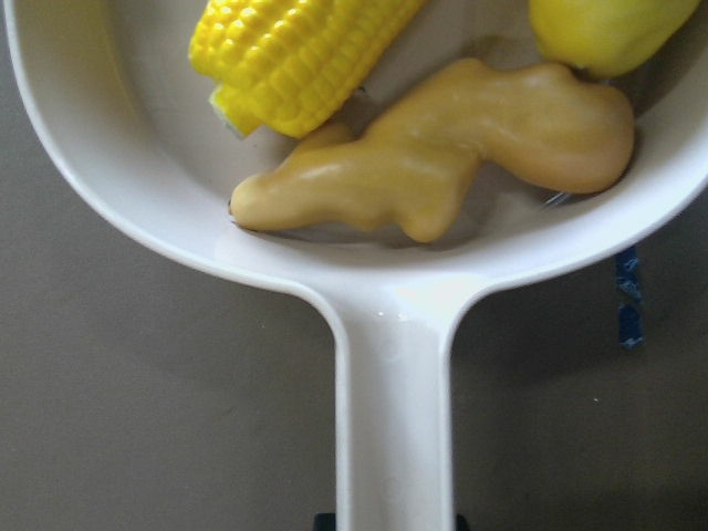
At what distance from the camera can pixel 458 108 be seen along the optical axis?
0.161 meters

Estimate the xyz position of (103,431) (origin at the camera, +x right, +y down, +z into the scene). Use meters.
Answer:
(-0.097, 0.063, 0.198)

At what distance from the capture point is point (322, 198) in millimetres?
165

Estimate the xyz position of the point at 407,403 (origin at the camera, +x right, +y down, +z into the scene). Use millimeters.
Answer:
(13, 32, 124)

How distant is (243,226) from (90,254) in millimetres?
71

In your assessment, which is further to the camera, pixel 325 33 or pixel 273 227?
pixel 273 227

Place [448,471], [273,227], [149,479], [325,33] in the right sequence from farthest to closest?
[149,479] → [273,227] → [325,33] → [448,471]

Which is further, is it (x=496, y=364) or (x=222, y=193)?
(x=496, y=364)

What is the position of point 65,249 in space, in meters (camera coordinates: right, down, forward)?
(-0.112, -0.007, 0.199)

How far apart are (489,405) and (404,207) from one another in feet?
0.334

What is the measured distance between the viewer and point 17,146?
19.9 centimetres

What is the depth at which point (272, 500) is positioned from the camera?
0.204 metres

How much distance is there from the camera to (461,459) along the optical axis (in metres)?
0.214

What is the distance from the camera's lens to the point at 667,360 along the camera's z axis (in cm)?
22.8

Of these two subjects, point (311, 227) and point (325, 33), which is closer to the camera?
point (325, 33)

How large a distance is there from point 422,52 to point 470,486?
17.2cm

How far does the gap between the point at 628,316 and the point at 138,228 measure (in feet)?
0.663

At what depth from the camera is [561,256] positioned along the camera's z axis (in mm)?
138

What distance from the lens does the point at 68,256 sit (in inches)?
7.85

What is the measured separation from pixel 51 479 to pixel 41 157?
124 mm

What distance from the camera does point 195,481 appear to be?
201 millimetres

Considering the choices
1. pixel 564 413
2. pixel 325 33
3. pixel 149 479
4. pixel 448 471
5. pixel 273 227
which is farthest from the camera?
pixel 564 413

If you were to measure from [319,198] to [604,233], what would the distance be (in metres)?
0.085
